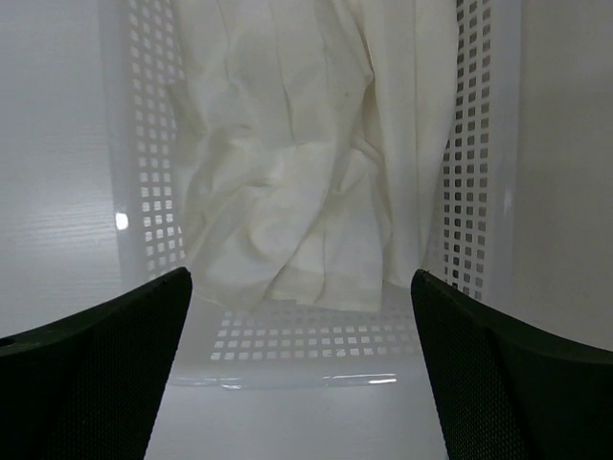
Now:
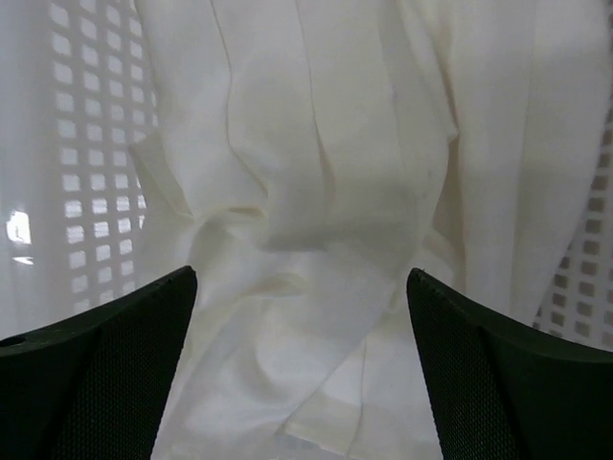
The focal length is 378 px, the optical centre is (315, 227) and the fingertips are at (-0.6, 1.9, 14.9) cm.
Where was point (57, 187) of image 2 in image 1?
[132, 101]
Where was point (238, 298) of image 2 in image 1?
[236, 188]
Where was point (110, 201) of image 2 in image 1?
[157, 117]
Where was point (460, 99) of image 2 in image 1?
[372, 51]
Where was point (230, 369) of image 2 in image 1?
[232, 239]
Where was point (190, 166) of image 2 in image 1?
[205, 97]
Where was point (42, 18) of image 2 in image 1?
[125, 5]
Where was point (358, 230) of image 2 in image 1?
[308, 135]
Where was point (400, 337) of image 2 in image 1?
[347, 218]
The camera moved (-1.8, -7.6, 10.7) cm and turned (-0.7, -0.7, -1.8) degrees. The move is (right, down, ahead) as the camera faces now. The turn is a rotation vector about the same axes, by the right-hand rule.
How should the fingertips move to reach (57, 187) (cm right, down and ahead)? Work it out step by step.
In image 1: (132, 101)
Lens distortion: small
With the camera's turn undone = (132, 101) rotated by (0.7, 0.7, 1.8) degrees = (141, 91)
Disparity in y = 91 - 187 = -96 px
Pixels from centre = 91 - 227 = -136 px
Depth = (focal length * move down - pixels from centre * move ahead) / disparity = (378 * (-7.6) - (-136) * 10.7) / (-96) = (-2872.8 - (-1455.2)) / (-96) = -1417.6 / (-96) = 14.8 cm
Right of the camera: about -10.3 cm
Down from the camera: about -1.6 cm
Offset = (right, down, depth) - fingertips = (-10.3, -1.6, 14.8) - (-0.6, 1.9, 14.9) = (-9.7, -3.5, -0.1) cm
Is that point where the fingertips would close? no
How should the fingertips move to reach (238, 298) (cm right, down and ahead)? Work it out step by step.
In image 1: (236, 188)
Lens distortion: small
With the camera's turn undone = (236, 188) rotated by (0.7, 0.7, 1.8) degrees = (242, 181)
Disparity in y = 181 - 298 = -117 px
Pixels from centre = 181 - 227 = -46 px
Depth = (focal length * move down - pixels from centre * move ahead) / disparity = (378 * (-7.6) - (-46) * 10.7) / (-117) = (-2872.8 - (-492.2)) / (-117) = -2380.6 / (-117) = 20.3 cm
Right of the camera = (x - centre x) * depth / focal length = (238 - 315) * 20.3 / 378 = -4.1 cm
Down from the camera = (y - centre y) * depth / focal length = (298 - 227) * 20.3 / 378 = 3.8 cm
Offset = (right, down, depth) - fingertips = (-4.1, 3.8, 20.3) - (-0.6, 1.9, 14.9) = (-3.5, 1.9, 5.4) cm
Is that point where the fingertips would close? no
